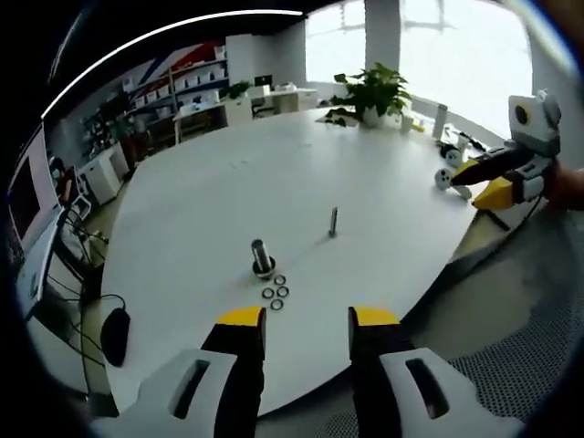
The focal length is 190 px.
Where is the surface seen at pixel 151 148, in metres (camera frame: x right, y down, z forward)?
(-3.425, -1.665, 3.043)

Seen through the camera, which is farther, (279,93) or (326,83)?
(326,83)

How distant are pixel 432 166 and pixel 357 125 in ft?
1.60

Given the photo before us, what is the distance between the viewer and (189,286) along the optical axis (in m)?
0.27

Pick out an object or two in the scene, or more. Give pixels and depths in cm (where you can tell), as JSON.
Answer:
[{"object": "threaded stud", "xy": [333, 222], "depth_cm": 32.0}, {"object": "white table", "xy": [228, 192], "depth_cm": 45.8}, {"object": "potted plant", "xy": [372, 93], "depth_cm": 72.5}, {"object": "short thick bolt", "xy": [262, 258], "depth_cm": 25.6}, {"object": "chair", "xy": [511, 365]}]

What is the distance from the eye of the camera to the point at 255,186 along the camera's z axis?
18.42 inches

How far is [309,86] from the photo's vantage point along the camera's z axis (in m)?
3.40

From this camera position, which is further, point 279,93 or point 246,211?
point 279,93

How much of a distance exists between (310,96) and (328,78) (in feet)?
2.22

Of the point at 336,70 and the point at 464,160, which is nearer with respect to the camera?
the point at 464,160

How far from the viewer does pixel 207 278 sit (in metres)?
0.28

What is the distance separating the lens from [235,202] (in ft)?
1.39

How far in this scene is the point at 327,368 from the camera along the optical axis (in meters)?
0.18

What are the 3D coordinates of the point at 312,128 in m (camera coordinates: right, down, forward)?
(0.036, -0.448, 0.837)

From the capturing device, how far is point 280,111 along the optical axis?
3.34m

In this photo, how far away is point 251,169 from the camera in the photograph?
539 mm

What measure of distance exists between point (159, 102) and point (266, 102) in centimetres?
281.8

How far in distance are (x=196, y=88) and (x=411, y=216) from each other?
17.572 feet
